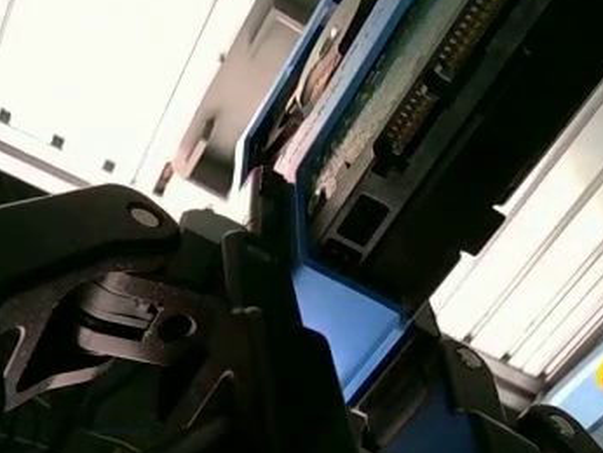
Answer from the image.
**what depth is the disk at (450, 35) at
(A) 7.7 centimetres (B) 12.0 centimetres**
(B) 12.0 centimetres

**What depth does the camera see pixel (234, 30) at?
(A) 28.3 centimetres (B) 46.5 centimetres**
(B) 46.5 centimetres

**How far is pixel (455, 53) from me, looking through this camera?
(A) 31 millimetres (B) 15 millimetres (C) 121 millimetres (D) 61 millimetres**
(C) 121 millimetres

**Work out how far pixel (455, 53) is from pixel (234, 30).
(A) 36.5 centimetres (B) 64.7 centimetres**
(A) 36.5 centimetres

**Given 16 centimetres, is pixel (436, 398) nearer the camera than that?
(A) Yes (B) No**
(A) Yes

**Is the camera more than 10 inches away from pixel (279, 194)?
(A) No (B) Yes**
(A) No

